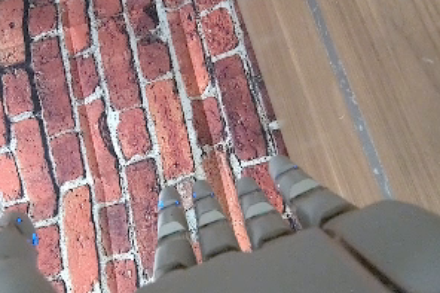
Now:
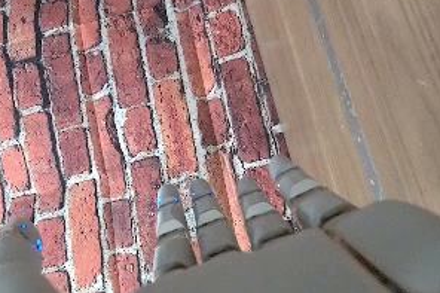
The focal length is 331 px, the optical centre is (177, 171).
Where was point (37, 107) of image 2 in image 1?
[28, 113]
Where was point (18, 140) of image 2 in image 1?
[9, 147]
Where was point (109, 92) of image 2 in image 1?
[101, 95]
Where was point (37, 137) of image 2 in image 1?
[29, 143]
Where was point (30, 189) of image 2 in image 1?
[23, 197]
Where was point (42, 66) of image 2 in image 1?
[31, 71]
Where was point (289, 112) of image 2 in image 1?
[285, 107]
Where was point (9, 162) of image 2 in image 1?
[1, 171]
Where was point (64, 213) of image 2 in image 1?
[59, 220]
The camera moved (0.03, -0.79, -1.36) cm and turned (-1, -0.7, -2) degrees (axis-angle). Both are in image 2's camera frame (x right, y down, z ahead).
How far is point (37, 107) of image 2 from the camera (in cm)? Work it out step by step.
Same point in image 1: (28, 113)
Lens distortion: small, but non-square pixels can throw off triangulation
Depth by eye ≈ 67.3 cm
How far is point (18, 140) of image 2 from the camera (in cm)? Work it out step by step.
Same point in image 1: (9, 147)
Lens distortion: small
With the camera's turn undone = (9, 147) rotated by (1, 0.7, 2) degrees = (15, 136)
Parallax in y = 136 - 140 = -4 px, too small to triangulate
Depth by eye ≈ 67.6 cm
